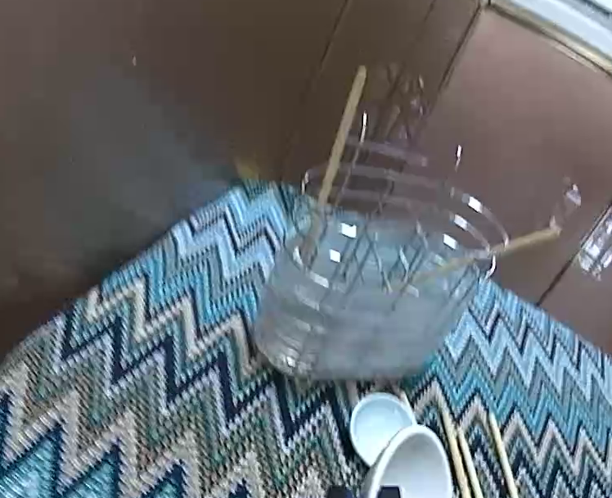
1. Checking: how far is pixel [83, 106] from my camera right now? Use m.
0.288
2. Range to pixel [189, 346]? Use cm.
34.5
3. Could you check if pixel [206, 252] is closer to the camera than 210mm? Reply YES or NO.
NO
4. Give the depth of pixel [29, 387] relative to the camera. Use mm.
274
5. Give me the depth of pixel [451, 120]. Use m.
1.081
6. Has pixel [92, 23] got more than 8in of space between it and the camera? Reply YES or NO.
YES
